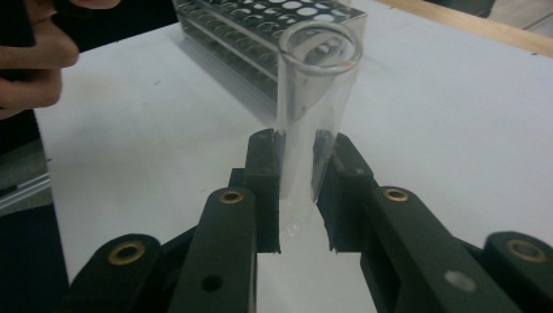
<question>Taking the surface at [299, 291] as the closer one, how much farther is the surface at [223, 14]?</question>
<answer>109 mm</answer>
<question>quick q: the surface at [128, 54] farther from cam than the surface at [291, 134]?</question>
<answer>Yes</answer>
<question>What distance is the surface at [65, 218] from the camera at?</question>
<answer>220 mm</answer>
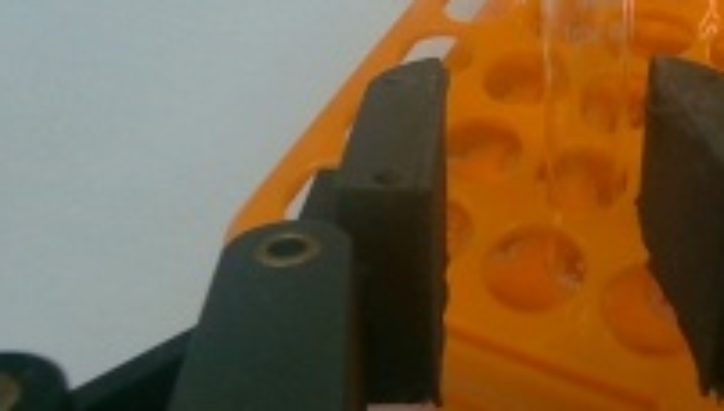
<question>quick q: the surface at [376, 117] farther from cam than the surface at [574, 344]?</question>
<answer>No</answer>
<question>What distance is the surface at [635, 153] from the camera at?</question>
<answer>150 mm</answer>
